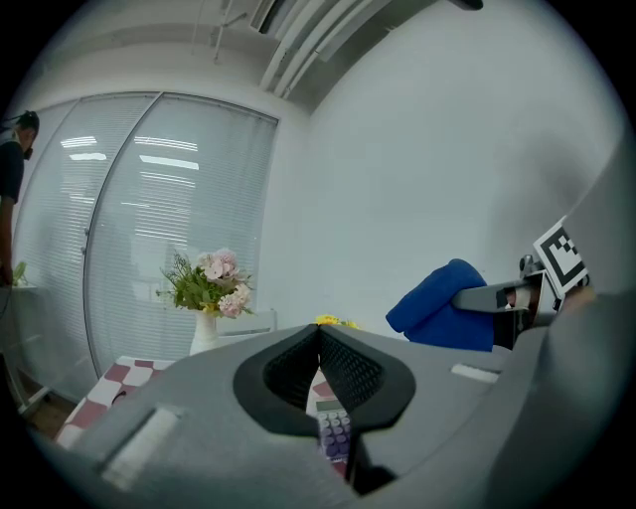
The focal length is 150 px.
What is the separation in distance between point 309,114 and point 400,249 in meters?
1.607

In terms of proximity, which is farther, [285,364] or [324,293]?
[324,293]

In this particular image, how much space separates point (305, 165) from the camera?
1.065 meters

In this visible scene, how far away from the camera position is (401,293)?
40.8 cm

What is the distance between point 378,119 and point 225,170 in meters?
0.884

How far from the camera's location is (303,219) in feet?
3.240

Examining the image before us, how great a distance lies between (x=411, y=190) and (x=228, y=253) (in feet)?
1.758

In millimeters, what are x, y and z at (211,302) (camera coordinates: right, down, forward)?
(-228, 106, 272)

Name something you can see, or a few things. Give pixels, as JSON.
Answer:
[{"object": "calculator", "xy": [332, 432]}]

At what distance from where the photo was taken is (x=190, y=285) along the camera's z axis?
0.883 feet

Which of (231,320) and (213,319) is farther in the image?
(231,320)

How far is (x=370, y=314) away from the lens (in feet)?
1.617

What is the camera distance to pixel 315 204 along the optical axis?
885 mm

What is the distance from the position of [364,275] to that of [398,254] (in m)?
0.154

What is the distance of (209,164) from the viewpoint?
0.714 metres

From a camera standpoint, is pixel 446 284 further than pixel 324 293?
No

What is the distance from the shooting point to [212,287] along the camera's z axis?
0.873 feet

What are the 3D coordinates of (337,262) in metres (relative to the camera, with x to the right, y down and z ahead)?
(0.087, 0.043, 0.666)
